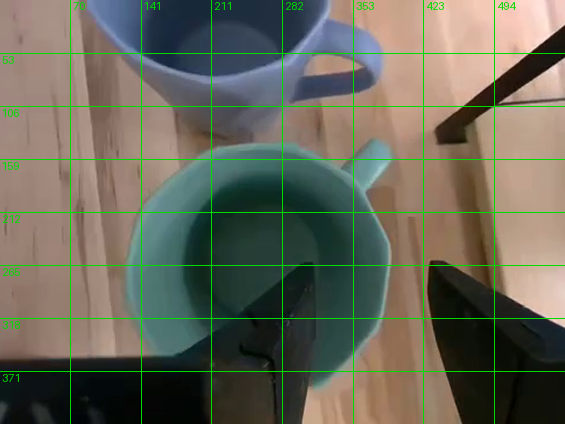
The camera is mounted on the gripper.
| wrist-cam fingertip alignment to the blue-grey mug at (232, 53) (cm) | 7 to the left / 6 up |
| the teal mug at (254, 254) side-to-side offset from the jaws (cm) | 6 to the left |
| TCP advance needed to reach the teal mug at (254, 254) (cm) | 9 |
